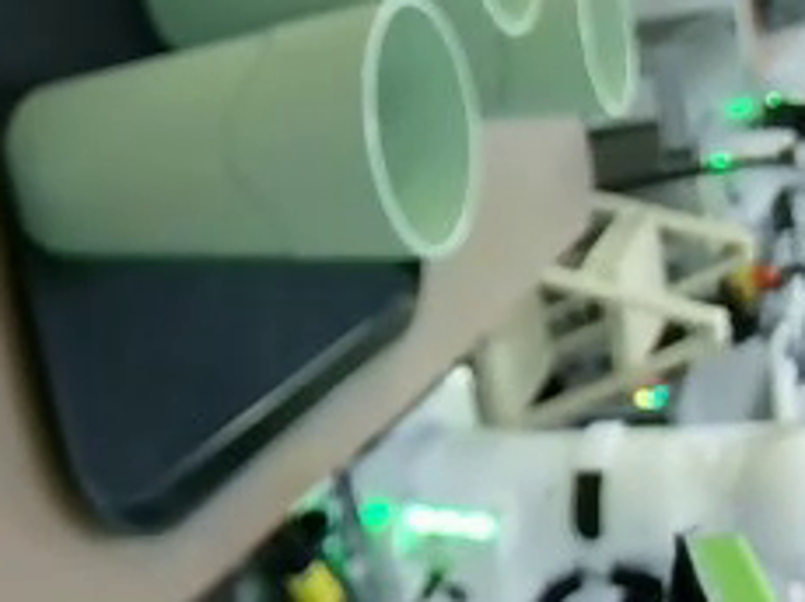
Would you mind estimating how wide the mint-green cup at (316, 138) is? Reply in plain English. Answer: Maybe 0.072 m.
what is distance of the mint-green cup at (316, 138) to the camera
Reply in plain English. Answer: Somewhere near 0.390 m.
I'd like the real length of the mint-green cup at (316, 138), please. Reply in plain English. Answer: 0.172 m end to end.
